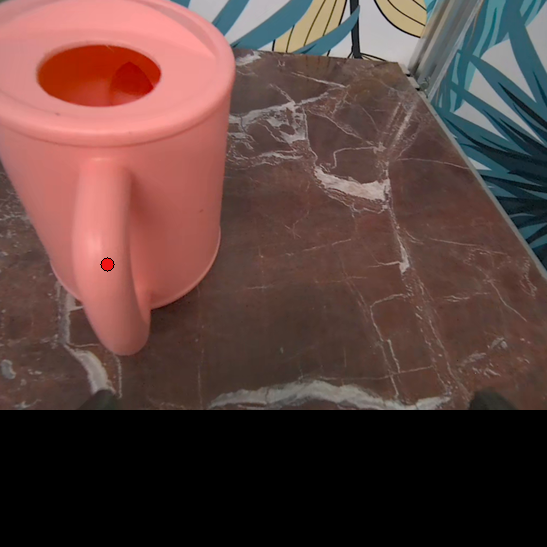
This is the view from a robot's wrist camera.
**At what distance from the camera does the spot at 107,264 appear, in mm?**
109 millimeters

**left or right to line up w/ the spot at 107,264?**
left

